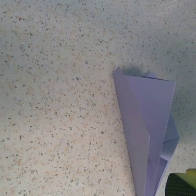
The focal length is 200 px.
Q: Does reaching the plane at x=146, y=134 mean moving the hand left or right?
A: Right, as far as I can tell.
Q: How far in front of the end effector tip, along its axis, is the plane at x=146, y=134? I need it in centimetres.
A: 13.3 cm along the approach axis.
